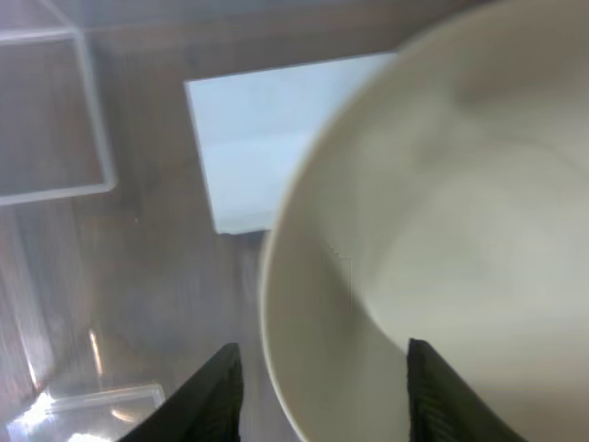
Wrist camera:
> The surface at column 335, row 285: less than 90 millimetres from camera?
No
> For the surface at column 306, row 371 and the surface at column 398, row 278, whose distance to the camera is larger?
The surface at column 398, row 278
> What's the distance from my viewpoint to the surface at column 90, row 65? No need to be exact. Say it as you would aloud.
One hundred eighty-seven millimetres
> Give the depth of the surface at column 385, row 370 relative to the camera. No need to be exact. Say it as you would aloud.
One hundred ninety-four millimetres
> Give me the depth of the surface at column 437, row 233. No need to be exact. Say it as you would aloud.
One hundred eighty-five millimetres
